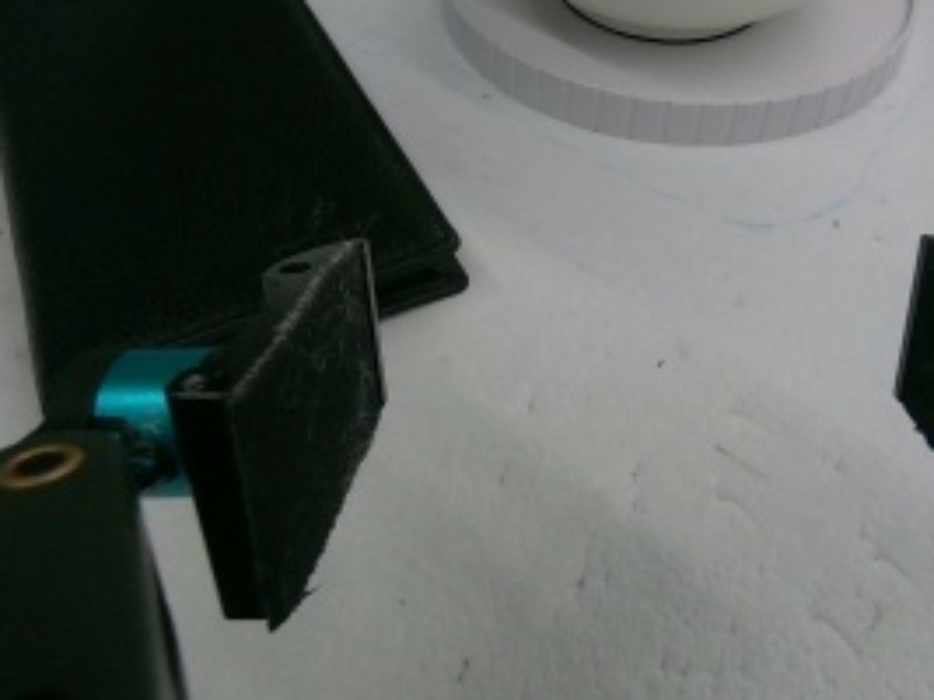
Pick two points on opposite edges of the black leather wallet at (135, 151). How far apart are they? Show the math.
True size ≈ 9.3 cm
Endpoints: (4, 175), (372, 109)
Apparent size = sqrt((372 - 4)^2 + (175 - 109)^2) = 374 px
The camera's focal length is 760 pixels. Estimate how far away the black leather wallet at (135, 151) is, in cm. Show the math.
Depth = focal length * true size / apparent size = 760 * 9.3 / 374 = 18.9 cm
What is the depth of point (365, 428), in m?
0.112
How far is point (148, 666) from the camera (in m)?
0.049
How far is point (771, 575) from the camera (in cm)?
15.2
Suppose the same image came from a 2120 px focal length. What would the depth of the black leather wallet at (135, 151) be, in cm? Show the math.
Depth = focal length * true size / apparent size = 2120 * 9.3 / 374 = 52.7 cm
